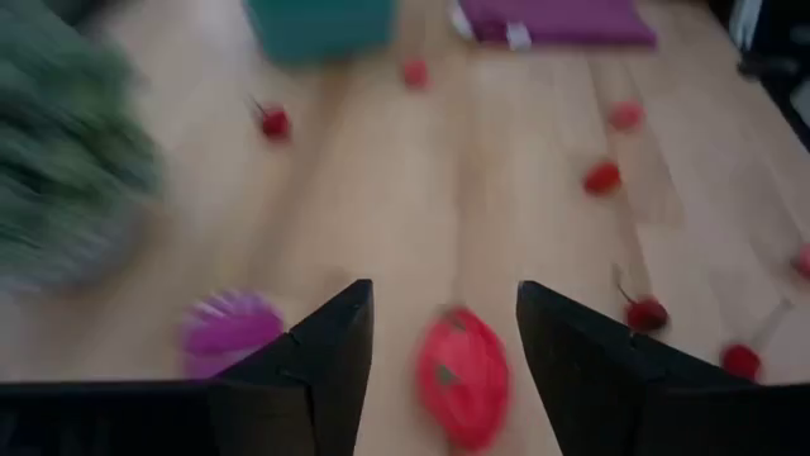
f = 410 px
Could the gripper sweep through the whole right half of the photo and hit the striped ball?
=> No
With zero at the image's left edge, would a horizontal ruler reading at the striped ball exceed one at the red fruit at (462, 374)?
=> No
